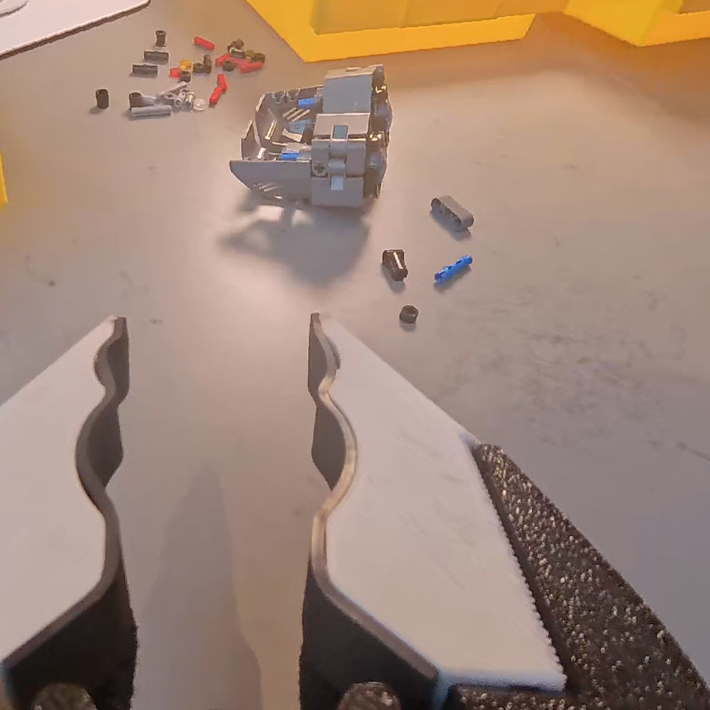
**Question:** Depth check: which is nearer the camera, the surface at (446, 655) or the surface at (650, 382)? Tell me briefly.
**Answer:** The surface at (446, 655) is closer to the camera.

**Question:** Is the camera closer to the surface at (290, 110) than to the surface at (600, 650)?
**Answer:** Nope.

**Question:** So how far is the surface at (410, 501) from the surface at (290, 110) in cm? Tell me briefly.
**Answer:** I'd say 29.7 cm.

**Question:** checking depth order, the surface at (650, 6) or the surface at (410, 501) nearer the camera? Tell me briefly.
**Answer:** Going with the surface at (410, 501).

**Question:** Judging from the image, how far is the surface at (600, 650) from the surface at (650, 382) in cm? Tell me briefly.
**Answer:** They're about 22.4 cm apart.

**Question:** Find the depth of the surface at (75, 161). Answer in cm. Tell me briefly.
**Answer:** Roughly 29.3 cm.

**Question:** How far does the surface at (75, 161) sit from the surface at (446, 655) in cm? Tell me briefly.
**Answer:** Somewhere around 30.8 cm.

